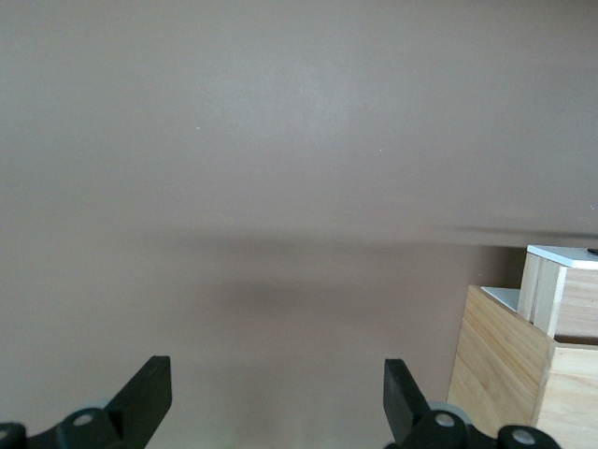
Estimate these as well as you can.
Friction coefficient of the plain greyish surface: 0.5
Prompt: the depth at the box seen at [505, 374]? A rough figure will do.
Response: approx. 482 millimetres

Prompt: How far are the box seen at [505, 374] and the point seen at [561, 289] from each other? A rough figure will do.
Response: approx. 142 millimetres

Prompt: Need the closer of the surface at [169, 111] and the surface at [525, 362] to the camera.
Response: the surface at [525, 362]

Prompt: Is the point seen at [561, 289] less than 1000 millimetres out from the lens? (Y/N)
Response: Y

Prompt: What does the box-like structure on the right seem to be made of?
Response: It seems to be made of light-coloured wood.

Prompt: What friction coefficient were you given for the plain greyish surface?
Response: It is 0.5.

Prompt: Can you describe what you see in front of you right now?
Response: I see a mostly empty, plain greyish-beige surface with soft shadows across it. At the lower right there is a pale wooden box-like structure with a smaller wooden piece on top, and my two black gripper fingers show at the bottom edge.

